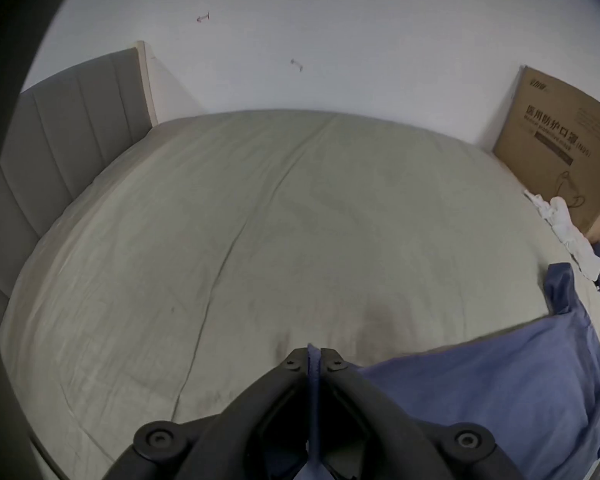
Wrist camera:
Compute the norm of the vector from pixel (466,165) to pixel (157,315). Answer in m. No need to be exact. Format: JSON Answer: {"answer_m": 0.76}
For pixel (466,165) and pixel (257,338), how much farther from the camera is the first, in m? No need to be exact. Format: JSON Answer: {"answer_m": 0.31}
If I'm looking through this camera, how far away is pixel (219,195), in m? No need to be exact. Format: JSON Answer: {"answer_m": 0.32}
